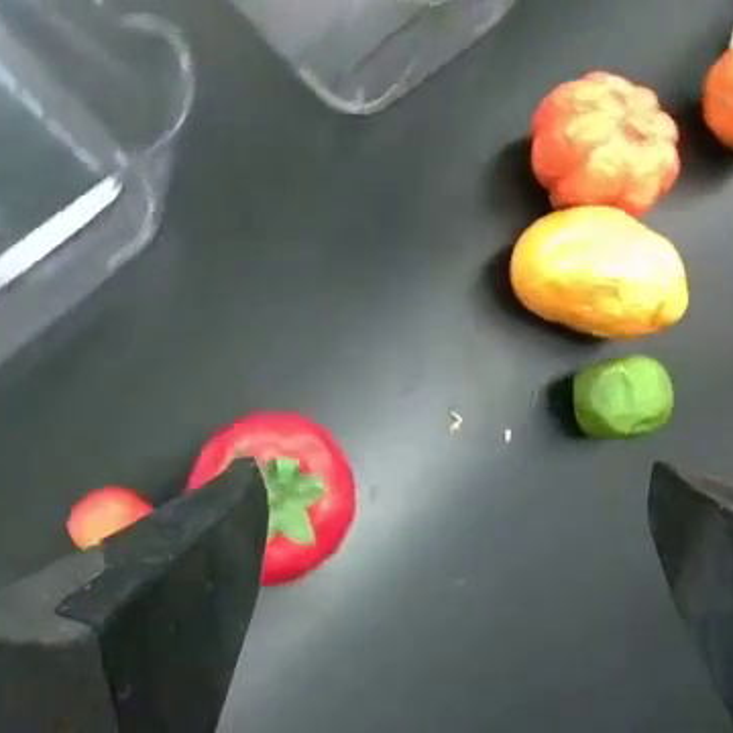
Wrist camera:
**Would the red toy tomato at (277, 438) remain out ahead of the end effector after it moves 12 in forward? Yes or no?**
no

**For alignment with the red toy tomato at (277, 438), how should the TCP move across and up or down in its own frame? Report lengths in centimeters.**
left: 5.9 cm and down: 5.6 cm

